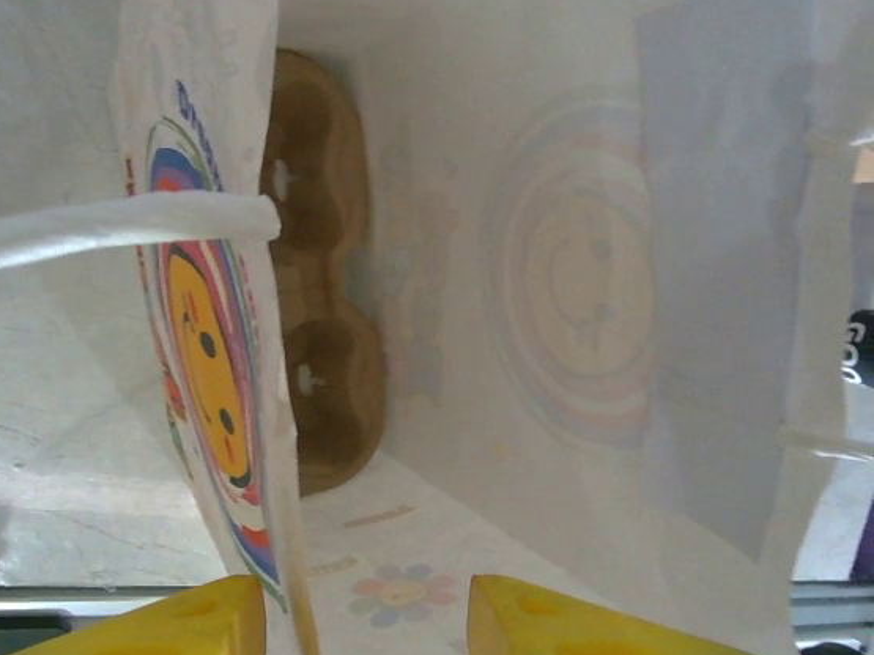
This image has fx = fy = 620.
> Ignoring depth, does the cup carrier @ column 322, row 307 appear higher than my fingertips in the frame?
yes
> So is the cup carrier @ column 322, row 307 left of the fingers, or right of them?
left
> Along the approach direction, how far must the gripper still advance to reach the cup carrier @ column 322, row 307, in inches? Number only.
8.9
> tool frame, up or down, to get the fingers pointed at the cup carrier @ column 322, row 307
down
